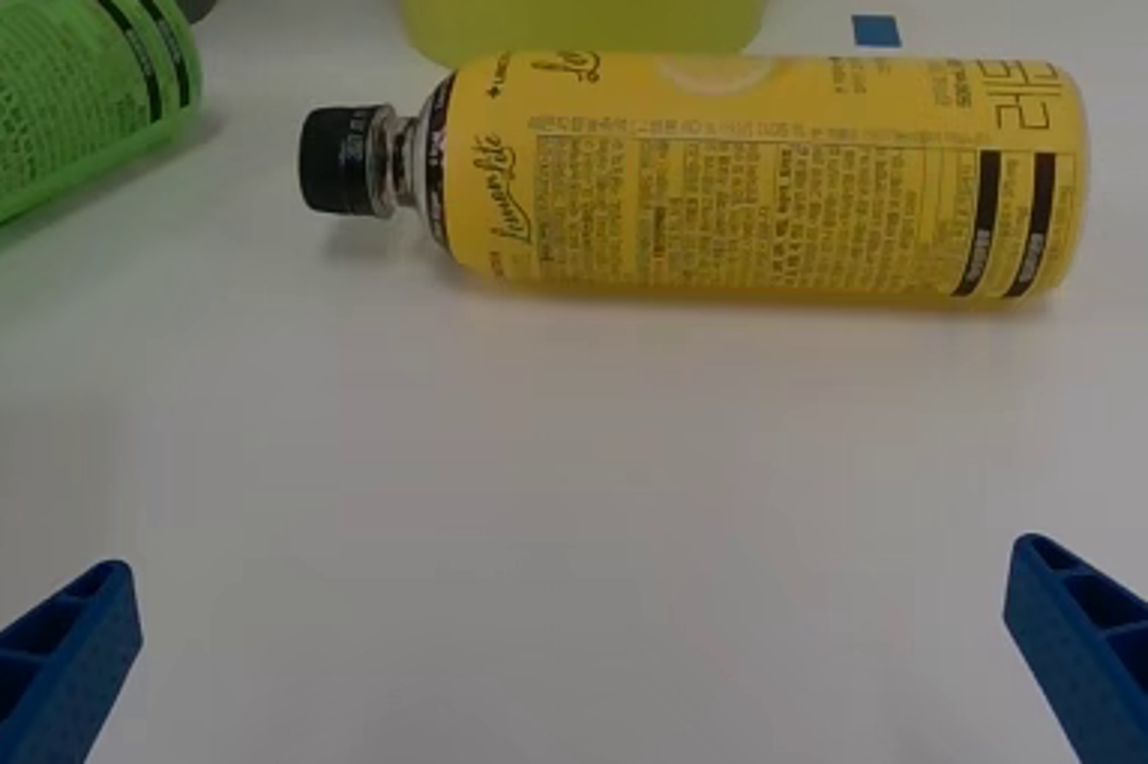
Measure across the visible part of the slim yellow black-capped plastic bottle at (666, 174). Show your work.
Actual size ~ 20.5 cm
Edge pixels: (300, 164), (1085, 187)
Size in the image = sqrt((1085 - 300)**2 + (187 - 164)**2) = 785 px
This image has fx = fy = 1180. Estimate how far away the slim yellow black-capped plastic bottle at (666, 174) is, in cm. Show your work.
Distance from the camera = focal length * actual size / size in the image = 1180 * 20.5 / 785 = 30.8 cm
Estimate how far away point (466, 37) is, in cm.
47.1
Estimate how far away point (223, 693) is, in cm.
22.0
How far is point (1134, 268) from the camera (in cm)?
34.2
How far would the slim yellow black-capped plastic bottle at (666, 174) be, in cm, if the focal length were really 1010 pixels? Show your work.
Distance from the camera = focal length * actual size / size in the image = 1010 * 20.5 / 785 = 26.4 cm
